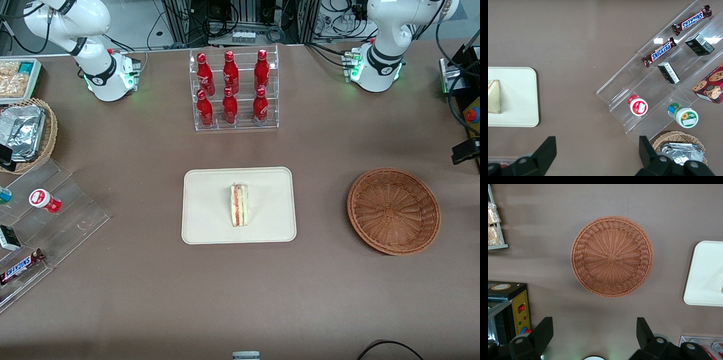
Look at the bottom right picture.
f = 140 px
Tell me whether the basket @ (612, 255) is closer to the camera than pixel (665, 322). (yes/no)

Yes.

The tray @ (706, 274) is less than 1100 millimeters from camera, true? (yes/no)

Yes.

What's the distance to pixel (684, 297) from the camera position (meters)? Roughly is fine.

0.59 meters.

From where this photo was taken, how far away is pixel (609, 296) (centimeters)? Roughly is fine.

54 centimeters.

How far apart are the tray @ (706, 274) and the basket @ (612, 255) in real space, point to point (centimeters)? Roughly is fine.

39 centimeters.

